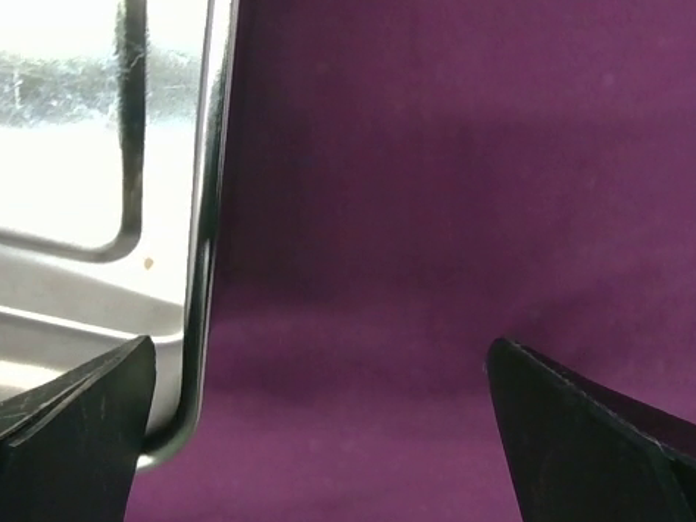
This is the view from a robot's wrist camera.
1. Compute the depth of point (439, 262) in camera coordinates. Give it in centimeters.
15.3 cm
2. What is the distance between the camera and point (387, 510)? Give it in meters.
0.197 m
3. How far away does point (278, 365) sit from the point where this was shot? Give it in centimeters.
17.3 cm
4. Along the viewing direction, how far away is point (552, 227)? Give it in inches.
5.8 in
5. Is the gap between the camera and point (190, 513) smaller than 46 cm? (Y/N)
Y
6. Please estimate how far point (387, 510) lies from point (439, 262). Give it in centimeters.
9.7 cm
